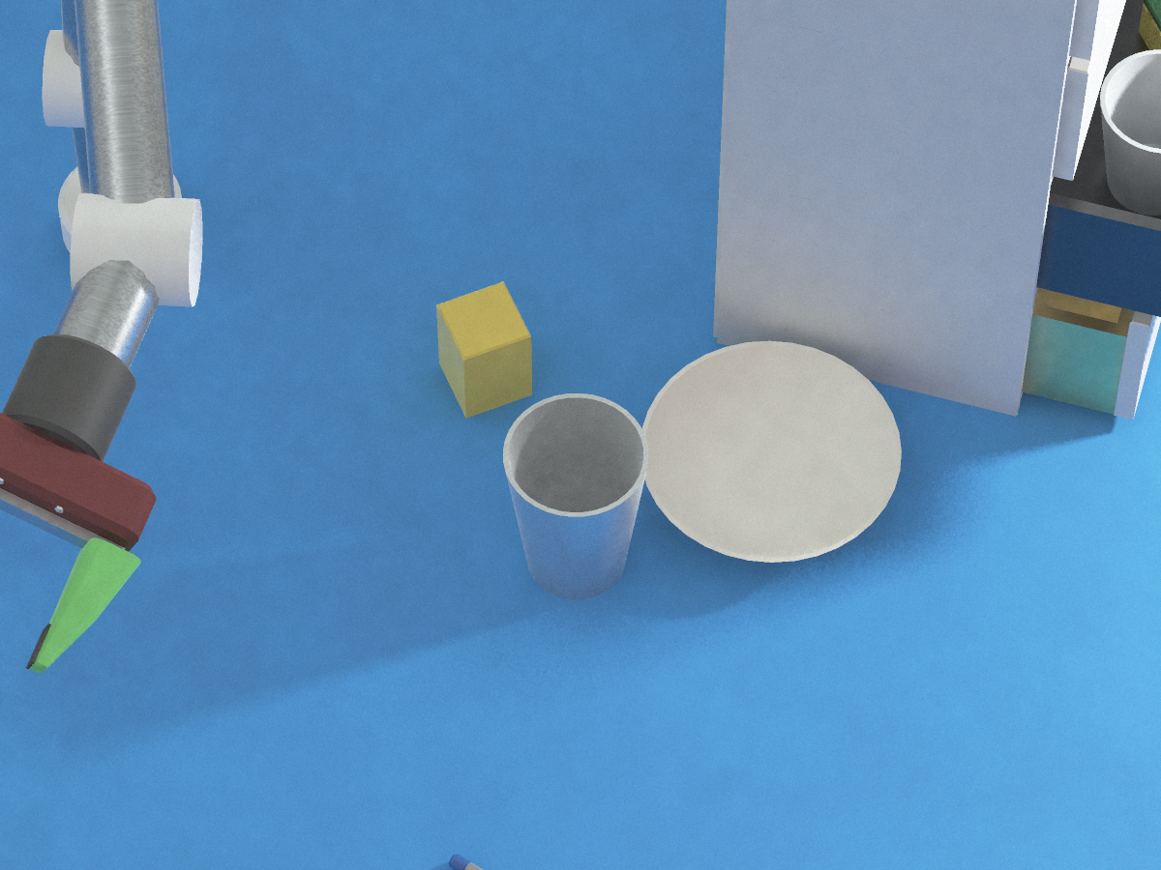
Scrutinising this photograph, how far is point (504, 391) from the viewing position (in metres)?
2.878

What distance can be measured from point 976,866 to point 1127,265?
1.168 feet

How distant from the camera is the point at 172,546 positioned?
111.76 inches

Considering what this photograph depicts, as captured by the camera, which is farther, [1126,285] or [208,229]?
[208,229]

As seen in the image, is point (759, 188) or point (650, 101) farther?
point (650, 101)

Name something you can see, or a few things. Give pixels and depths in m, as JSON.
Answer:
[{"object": "cup", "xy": [576, 490], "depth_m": 2.826}, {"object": "block", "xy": [485, 349], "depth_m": 2.834}]

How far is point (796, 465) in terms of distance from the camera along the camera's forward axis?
9.396 feet

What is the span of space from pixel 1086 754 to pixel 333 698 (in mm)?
438

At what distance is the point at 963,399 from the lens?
9.478 ft

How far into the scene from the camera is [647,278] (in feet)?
9.649

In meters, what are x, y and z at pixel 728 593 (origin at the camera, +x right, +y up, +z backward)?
(0.087, -0.093, -2.821)

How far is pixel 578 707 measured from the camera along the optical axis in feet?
9.121

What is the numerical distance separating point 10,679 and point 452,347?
1.076 feet

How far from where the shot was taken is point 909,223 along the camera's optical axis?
2753 millimetres

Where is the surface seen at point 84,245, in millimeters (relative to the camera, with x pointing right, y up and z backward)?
(-260, 100, -2506)

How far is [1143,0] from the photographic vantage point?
290.1 cm

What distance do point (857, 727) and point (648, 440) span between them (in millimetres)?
217
